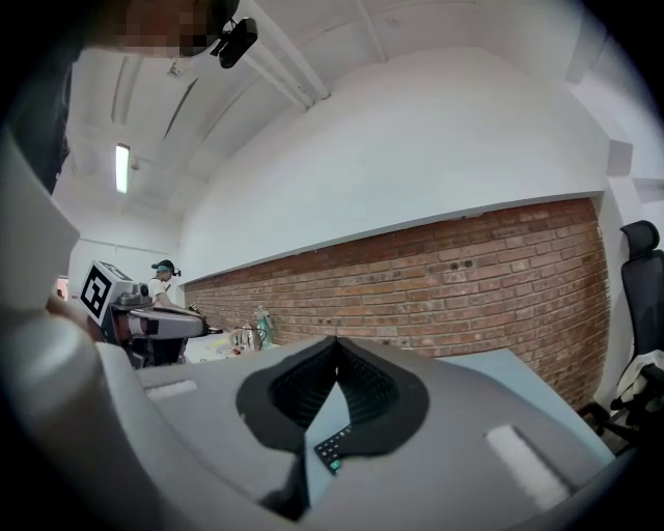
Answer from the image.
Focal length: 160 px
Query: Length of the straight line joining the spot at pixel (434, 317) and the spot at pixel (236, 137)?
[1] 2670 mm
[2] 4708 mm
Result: 1
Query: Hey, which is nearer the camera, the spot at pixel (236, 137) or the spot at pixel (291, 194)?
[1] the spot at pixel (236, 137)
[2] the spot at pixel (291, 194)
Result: 2
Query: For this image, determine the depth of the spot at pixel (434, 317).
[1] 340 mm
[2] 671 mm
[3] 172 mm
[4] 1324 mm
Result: 2
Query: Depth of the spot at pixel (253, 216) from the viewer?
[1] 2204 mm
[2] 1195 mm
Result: 2
